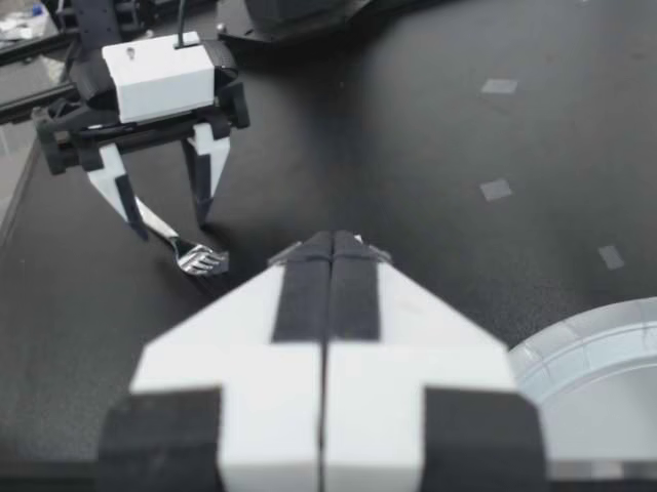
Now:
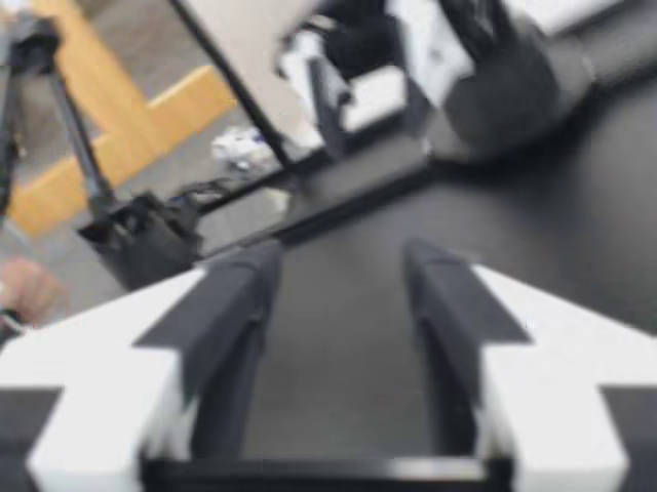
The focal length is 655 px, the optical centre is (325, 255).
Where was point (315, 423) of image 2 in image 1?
[59, 296]
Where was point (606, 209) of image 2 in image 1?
[386, 127]
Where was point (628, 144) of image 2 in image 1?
[417, 74]
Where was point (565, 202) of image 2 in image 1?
[351, 115]
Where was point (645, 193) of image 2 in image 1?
[423, 118]
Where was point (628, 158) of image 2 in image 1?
[415, 86]
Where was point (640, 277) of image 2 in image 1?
[404, 187]
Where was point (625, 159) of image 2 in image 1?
[412, 87]
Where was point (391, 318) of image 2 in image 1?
[162, 201]
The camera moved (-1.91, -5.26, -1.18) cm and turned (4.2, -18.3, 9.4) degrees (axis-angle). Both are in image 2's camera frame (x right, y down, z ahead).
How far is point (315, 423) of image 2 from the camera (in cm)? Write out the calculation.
Match in image 1: (59, 296)
Lens distortion: small
With the camera's turn undone = (59, 296) rotated by (-4.2, 18.3, -9.4) degrees = (293, 364)
Parallax in y = 364 - 423 = -59 px
Pixels from centre = 364 - 255 = 109 px
Depth = (focal length · move down - pixels from centre · move ahead) / parallax = (655 · (-5.26) - 109 · (-1.18)) / (-59) = (-3445.3 - (-128.62)) / (-59) = -3316.68 / (-59) = 56.2 cm
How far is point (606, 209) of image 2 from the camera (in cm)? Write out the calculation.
Match in image 1: (386, 127)
Lens distortion: small
With the camera's turn undone = (386, 127) rotated by (-4.2, 18.3, -9.4) degrees = (588, 141)
Parallax in y = 141 - 209 = -68 px
Pixels from centre = 141 - 255 = -114 px
Depth = (focal length · move down - pixels from centre · move ahead) / parallax = (655 · (-5.26) - (-114) · (-1.18)) / (-68) = (-3445.3 - 134.52) / (-68) = -3579.82 / (-68) = 52.6 cm
